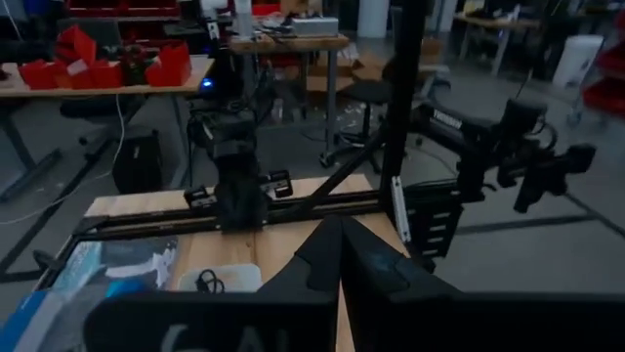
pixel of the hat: Not in frame
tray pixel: (234, 271)
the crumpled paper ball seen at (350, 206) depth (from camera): Not found
